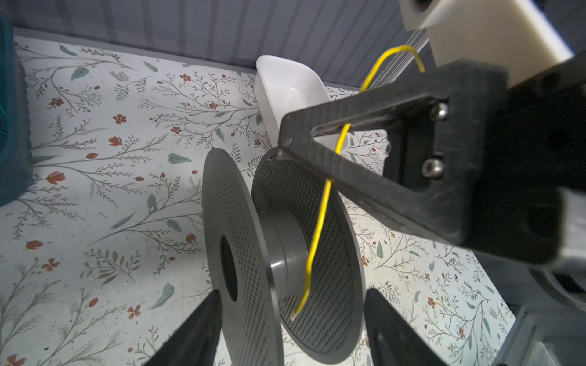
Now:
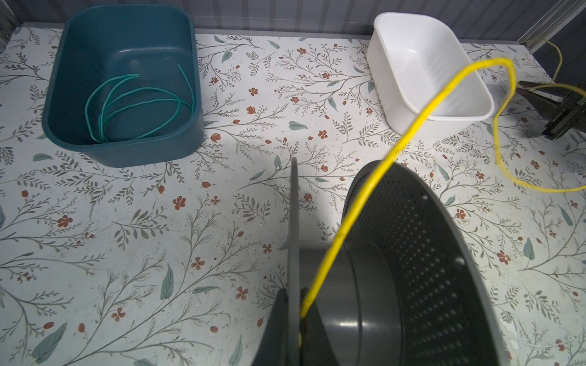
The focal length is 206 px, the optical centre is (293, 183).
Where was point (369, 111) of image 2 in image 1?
[257, 142]
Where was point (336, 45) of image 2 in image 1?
[224, 76]
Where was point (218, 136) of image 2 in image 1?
[60, 176]
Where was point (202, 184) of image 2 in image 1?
[27, 245]
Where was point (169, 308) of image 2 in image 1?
out of view
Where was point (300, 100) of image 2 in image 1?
[183, 130]
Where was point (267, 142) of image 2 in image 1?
[138, 179]
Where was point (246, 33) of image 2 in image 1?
[112, 48]
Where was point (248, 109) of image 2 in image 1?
[111, 140]
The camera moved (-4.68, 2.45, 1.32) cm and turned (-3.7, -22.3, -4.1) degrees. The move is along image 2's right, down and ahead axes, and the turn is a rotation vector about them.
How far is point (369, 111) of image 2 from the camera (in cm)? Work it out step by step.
Match in image 1: (257, 142)
Lens distortion: small
Corrected for the turn = (257, 142) rotated by (3.7, 22.3, 4.1) degrees = (342, 128)
Shift in x = 342 − 369 = -27 px
Pixels from centre = 342 − 293 = 49 px
Depth = (focal length × move right − pixels from centre × move ahead) / shift = (206 × (-4.68) − 49 × 1.32) / (-27) = (-964.08 − 64.68) / (-27) = -1028.76 / (-27) = 38.1 cm
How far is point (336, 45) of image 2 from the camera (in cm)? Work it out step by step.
Match in image 1: (224, 76)
Lens distortion: small, but non-square pixels can throw off triangulation
Depth ≈ 44.2 cm
